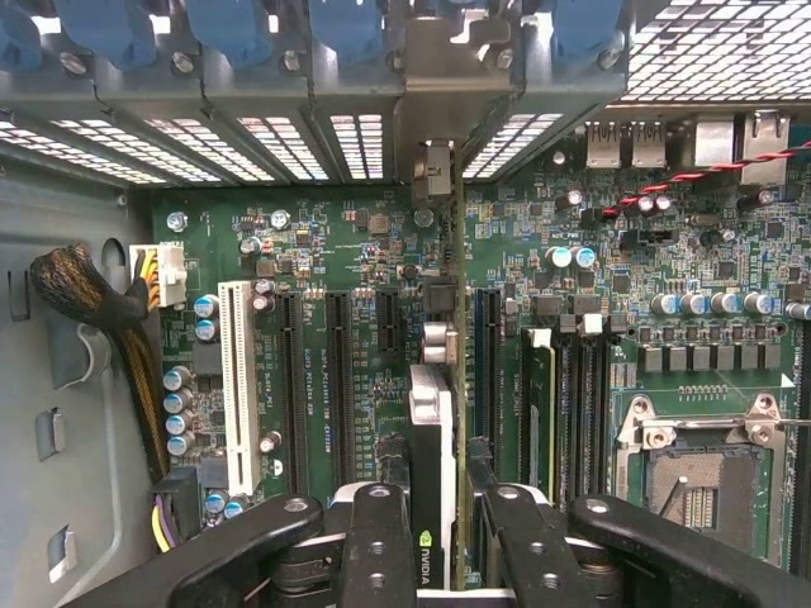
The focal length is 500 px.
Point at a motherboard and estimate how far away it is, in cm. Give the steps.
Pixel: (635, 351)
Endpoints: (161, 316), (801, 363)
Size in pixels = √((801 − 161)² + (363 − 316)²) = 642 px
True size ≈ 27.5 cm
Distance from the camera = focal length × true size ÷ size in pixels = 500 × 27.5 ÷ 642 = 21.4 cm
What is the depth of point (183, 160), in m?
0.15
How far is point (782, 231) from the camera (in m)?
0.21
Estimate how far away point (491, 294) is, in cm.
20.3
